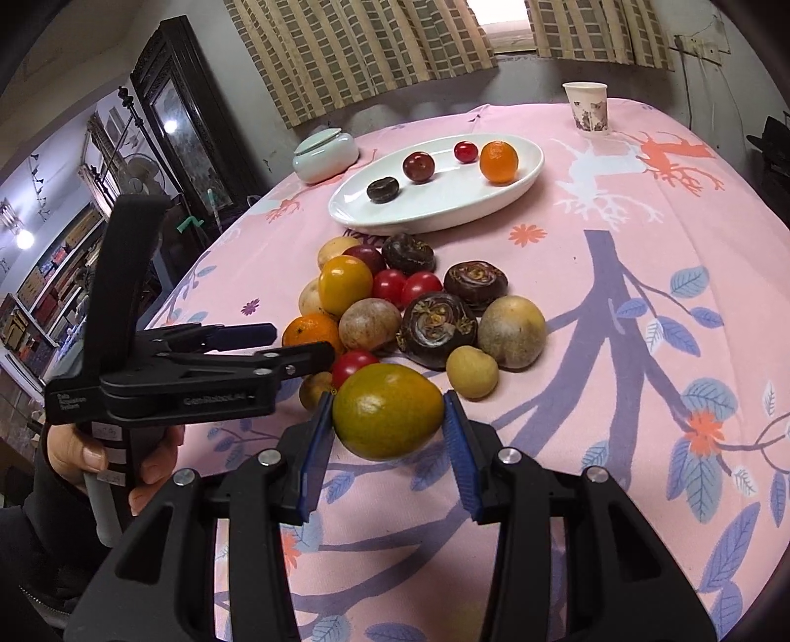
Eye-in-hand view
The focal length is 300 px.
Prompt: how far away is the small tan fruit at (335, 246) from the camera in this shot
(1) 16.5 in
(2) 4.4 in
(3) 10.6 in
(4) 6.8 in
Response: 3

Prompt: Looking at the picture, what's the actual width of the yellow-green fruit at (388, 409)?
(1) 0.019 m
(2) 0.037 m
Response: 2

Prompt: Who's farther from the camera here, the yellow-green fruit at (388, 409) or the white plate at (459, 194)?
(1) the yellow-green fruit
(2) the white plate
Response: 2

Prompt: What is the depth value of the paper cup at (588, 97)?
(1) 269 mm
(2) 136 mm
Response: 1

